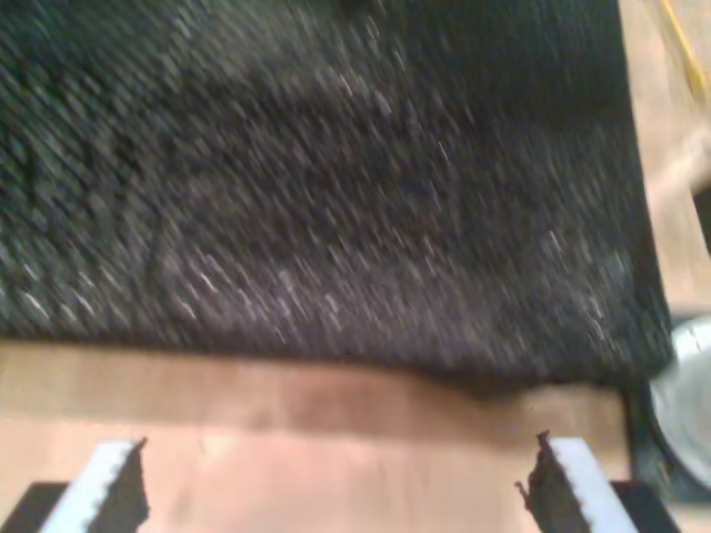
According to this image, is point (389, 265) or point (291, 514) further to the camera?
point (291, 514)

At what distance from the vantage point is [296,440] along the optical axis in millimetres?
429

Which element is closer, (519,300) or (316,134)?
(519,300)

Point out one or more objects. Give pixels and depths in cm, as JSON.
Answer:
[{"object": "pale wooden bench", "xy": [334, 422], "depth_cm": 43.6}]

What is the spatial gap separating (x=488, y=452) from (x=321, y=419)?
0.366 ft

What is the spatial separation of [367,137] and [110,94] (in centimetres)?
15.6

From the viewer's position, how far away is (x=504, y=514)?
433 millimetres

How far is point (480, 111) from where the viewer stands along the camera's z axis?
433mm

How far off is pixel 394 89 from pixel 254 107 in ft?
0.293

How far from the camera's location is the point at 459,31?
46.4cm

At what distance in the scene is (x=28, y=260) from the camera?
1.220ft

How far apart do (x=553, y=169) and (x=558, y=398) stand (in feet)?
0.514

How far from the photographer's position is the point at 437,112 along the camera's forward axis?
42.7cm

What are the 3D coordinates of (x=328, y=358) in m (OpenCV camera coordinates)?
(-0.015, 0.046, 0.364)

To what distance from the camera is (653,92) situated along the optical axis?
568 mm

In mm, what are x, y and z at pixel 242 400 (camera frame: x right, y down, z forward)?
(-73, 82, 433)

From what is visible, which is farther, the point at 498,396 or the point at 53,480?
the point at 498,396

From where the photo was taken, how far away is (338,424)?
0.436m
